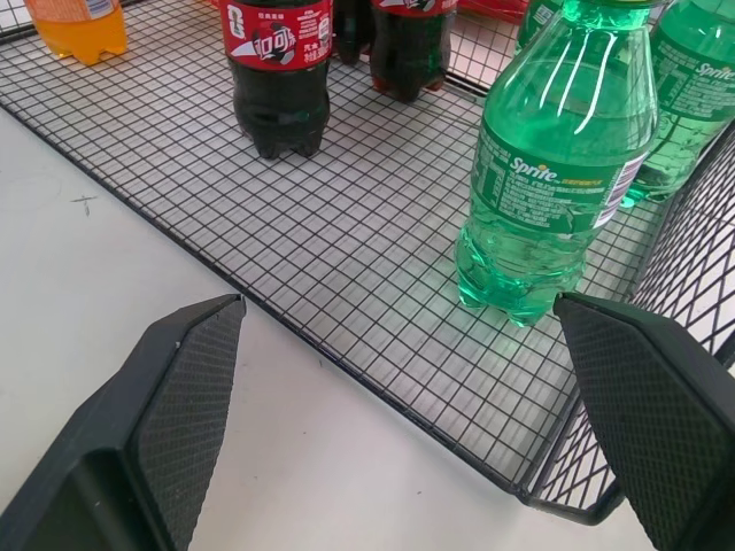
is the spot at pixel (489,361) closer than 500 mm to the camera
yes
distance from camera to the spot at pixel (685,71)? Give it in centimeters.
~23.5 cm
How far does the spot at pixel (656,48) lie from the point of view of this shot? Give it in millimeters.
~239 mm
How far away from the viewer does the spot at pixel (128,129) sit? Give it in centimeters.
~31.5 cm
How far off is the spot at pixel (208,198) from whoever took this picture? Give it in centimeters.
~28.0 cm
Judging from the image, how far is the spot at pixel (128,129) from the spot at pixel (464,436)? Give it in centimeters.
~29.5 cm
